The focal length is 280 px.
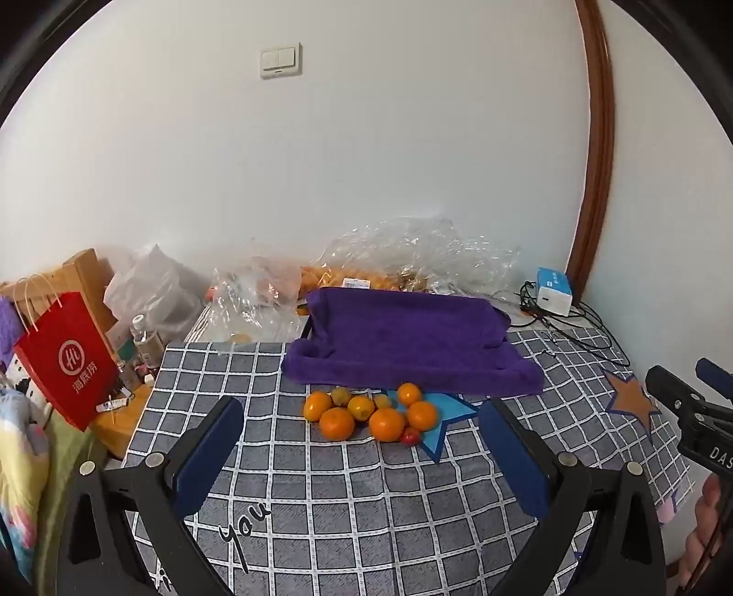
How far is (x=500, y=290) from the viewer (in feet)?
1.94

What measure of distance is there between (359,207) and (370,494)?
54.1cm

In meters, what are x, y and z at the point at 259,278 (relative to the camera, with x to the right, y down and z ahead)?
(-0.191, -0.075, 0.500)

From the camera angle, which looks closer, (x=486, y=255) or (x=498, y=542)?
(x=498, y=542)

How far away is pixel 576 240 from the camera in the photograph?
2.002 feet

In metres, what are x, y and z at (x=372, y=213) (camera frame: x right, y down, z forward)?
(0.022, -0.230, 0.593)

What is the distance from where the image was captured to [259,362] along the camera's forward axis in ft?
1.34

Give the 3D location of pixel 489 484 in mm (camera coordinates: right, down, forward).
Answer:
(143, 186, 253)

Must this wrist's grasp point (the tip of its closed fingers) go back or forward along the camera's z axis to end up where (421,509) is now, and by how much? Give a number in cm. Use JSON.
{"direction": "forward", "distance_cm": 10.6}

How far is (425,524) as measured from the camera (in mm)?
222

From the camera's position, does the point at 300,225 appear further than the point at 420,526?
Yes

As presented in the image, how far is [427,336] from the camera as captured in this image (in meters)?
0.47

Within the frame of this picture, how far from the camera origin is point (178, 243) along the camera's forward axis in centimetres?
59.7

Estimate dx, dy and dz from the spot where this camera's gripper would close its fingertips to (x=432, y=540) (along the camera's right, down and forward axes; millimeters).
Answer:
(69, 183, 76)

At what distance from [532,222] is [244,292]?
2.275 feet

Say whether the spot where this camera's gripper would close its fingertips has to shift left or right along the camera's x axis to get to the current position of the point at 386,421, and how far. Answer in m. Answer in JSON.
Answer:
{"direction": "right", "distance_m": 0.028}

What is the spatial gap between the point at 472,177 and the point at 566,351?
0.42 metres

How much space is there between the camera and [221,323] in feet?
1.45

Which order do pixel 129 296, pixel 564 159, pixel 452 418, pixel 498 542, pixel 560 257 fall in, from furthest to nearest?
pixel 560 257, pixel 564 159, pixel 129 296, pixel 452 418, pixel 498 542

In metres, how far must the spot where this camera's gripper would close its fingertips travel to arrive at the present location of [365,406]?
0.21

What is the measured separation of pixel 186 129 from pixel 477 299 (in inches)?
29.23

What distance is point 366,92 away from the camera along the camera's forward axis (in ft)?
1.45

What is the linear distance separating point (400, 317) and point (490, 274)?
251 millimetres

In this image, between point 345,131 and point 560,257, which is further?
point 560,257

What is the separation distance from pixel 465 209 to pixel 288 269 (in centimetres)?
41.8

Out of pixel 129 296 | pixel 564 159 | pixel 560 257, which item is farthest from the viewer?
pixel 560 257

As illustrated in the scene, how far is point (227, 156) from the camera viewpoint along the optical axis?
497 mm
